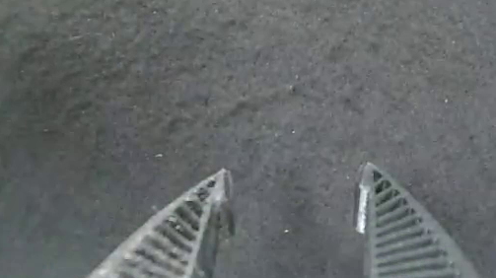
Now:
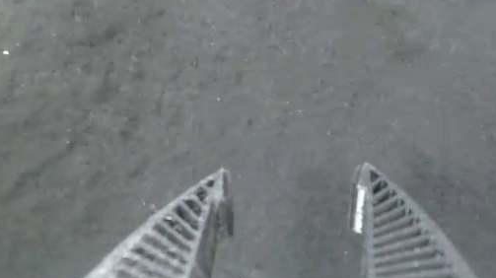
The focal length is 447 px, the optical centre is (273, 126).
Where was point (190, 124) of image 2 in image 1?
[412, 116]
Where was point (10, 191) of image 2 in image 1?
[223, 115]
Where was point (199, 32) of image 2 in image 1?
[446, 26]
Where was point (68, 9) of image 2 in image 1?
out of view
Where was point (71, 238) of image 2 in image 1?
[269, 183]
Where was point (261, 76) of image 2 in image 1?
out of view
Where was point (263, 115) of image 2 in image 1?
[487, 135]
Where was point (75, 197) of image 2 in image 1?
[282, 145]
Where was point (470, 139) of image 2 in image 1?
out of view
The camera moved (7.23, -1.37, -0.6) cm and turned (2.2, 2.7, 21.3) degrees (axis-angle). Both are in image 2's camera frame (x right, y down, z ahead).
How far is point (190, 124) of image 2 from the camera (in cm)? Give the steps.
In image 1: (412, 116)
Lens distortion: small
With the camera's turn undone = (412, 116) rotated by (-2.2, -2.7, -21.3) degrees = (380, 88)
Disparity in x = 380 − 190 = 190 px
Pixels from centre = 380 − 273 = 107 px
Depth = (focal length × move right − pixels from centre × move ahead) ÷ disparity = (447 × 7.23 − 107 × (-0.6)) ÷ 190 = (3231.81 − (-64.2)) ÷ 190 = 3296.01 ÷ 190 = 17.3 cm
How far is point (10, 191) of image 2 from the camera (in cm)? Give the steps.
In image 1: (223, 115)
Lens distortion: small
With the camera's turn undone = (223, 115) rotated by (-2.2, -2.7, -21.3) degrees = (205, 155)
Disparity in x = 205 − 10 = 195 px
Pixels from centre = 205 − 273 = -68 px
Depth = (focal length × move right − pixels from centre × move ahead) ÷ disparity = (447 × 7.23 − (-68) × (-0.6)) ÷ 195 = (3231.81 − 40.8) ÷ 195 = 3191.01 ÷ 195 = 16.4 cm
